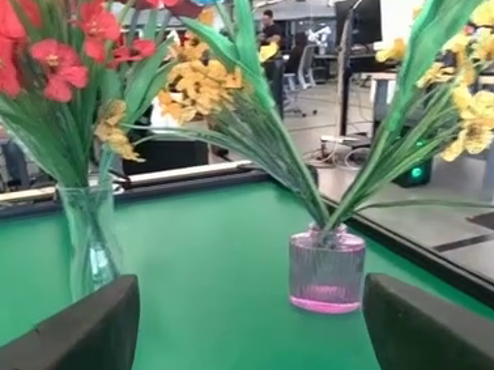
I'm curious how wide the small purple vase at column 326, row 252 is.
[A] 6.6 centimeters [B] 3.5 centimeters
A

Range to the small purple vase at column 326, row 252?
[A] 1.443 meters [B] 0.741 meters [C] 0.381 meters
C

